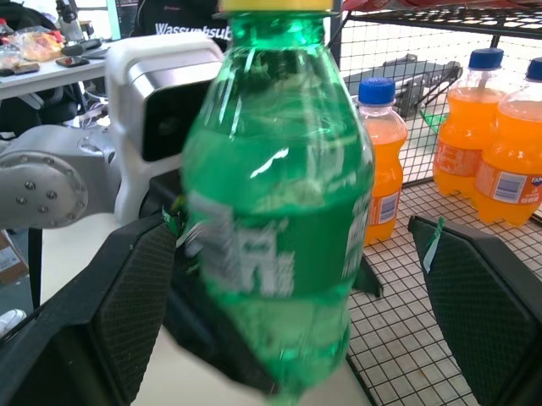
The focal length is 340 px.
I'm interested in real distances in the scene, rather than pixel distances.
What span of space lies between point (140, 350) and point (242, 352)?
1.83 inches

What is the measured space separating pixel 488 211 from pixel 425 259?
1.030 feet

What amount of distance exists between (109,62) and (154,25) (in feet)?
2.461

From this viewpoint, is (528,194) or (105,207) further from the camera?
(528,194)

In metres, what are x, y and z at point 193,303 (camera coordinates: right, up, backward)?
(-0.026, -0.035, -0.115)

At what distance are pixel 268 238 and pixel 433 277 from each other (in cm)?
4.5

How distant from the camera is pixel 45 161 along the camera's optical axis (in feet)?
0.617

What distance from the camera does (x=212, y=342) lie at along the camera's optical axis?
0.109 metres

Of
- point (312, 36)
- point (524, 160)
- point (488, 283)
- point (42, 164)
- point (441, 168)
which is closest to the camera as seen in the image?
point (488, 283)

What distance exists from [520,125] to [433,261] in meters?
0.290

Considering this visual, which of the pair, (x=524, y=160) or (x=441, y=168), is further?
(x=441, y=168)

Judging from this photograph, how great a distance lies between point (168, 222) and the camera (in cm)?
9.1

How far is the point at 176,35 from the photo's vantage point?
134 millimetres

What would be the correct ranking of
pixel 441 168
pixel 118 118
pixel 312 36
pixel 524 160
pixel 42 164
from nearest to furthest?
pixel 312 36 → pixel 118 118 → pixel 42 164 → pixel 524 160 → pixel 441 168

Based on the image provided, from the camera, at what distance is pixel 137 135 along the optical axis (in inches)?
5.09

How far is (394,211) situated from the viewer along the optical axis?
318 millimetres

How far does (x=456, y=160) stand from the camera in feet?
1.212

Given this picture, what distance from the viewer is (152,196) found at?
0.146 meters

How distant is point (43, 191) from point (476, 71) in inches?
15.82

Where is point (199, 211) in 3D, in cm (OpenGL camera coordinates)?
(-2.0, -0.3, -10.0)

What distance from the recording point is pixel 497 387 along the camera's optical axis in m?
0.064

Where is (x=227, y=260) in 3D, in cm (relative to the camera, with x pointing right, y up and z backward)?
(-1.2, -1.7, -10.1)
